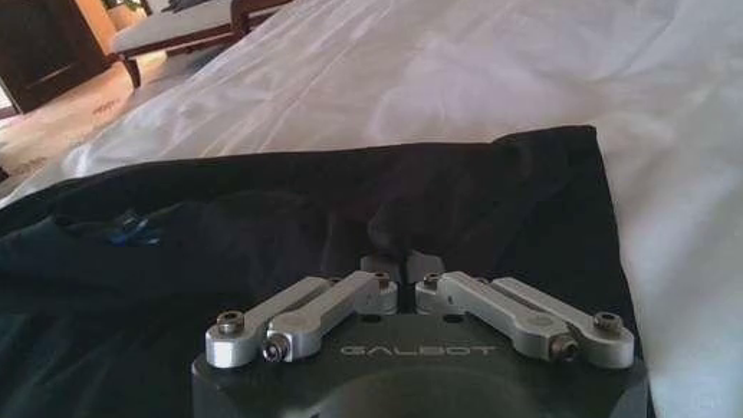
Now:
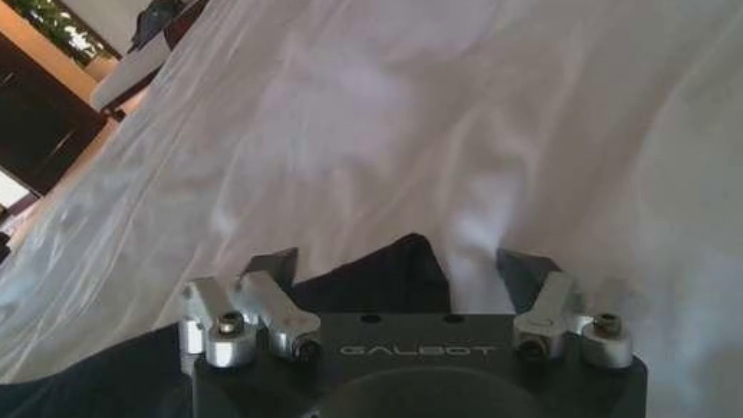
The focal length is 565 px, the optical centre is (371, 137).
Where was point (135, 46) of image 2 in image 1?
[172, 8]
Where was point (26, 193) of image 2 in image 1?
[8, 105]
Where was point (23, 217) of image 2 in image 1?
out of view
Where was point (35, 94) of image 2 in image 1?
[54, 16]
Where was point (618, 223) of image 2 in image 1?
[734, 176]
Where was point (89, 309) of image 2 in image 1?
hidden
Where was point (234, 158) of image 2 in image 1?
[385, 101]
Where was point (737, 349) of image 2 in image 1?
out of view
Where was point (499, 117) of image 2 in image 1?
[639, 117]
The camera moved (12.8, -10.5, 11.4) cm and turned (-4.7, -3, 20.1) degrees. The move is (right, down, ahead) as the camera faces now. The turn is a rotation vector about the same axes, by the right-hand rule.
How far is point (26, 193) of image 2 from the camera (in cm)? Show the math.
Match in image 1: (8, 105)
Lens distortion: small
Without the rotation = (8, 105) rotated by (4.7, 3, -20.1) degrees = (51, 179)
Parallax in x = 51 - 26 = 25 px
Pixels from centre = 51 - 371 = -320 px
Depth = (focal length * move right - pixels from centre * move ahead) / parallax = (565 * 12.8 - (-320) * 11.4) / 25 = (7232 - (-3648)) / 25 = 10880 / 25 = 435.2 cm
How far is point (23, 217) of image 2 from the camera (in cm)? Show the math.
Match in image 1: out of view, so can't triangulate
Depth ≈ 430.1 cm
